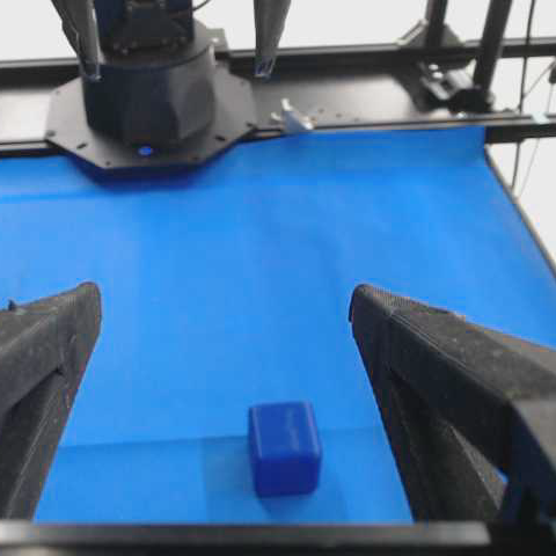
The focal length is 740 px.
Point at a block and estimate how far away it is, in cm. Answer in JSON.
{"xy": [285, 446], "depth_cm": 41.3}
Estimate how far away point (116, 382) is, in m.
0.513
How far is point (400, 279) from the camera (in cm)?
58.1
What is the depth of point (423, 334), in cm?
12.2
